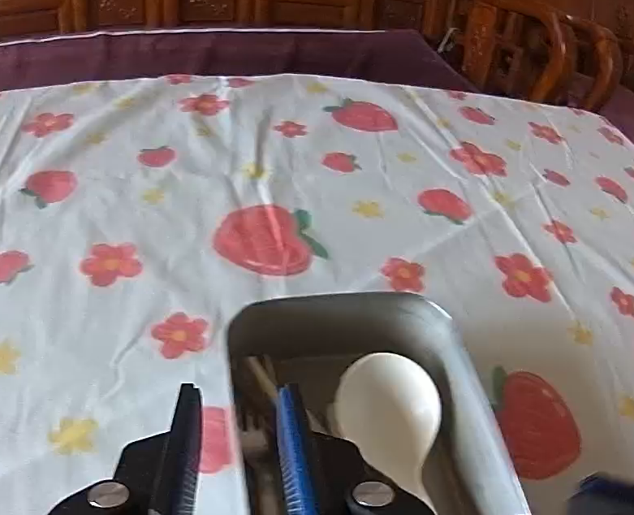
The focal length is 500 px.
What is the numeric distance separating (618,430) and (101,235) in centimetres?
40.0

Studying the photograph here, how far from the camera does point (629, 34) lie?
131.3 centimetres

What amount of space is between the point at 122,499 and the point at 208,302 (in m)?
0.25

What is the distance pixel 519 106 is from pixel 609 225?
0.27 metres

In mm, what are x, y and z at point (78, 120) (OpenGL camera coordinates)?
(-247, 147, -469)

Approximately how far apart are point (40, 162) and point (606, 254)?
54.6cm

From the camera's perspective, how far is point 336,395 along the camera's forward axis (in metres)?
0.25

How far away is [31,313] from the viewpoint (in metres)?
0.28

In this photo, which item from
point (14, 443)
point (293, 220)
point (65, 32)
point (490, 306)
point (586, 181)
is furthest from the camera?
point (65, 32)

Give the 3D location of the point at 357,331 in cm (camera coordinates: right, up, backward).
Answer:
(2.3, -4.1, -28.2)

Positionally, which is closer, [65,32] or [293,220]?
[293,220]

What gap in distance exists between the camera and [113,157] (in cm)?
42.3

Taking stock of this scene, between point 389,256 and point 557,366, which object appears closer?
point 557,366

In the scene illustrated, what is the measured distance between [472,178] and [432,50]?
76.4cm

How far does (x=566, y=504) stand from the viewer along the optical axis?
0.24 meters

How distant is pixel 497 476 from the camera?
209mm

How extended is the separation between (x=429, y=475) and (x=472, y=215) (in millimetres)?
255

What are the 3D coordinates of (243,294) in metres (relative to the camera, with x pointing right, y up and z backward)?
(-0.048, -0.024, -0.325)

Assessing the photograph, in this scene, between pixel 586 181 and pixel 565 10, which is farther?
pixel 565 10

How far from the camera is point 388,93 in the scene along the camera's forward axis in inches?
24.10

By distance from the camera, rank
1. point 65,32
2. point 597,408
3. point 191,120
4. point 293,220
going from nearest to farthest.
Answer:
point 597,408, point 293,220, point 191,120, point 65,32

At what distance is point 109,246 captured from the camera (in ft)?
1.11

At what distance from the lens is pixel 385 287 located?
0.35 meters
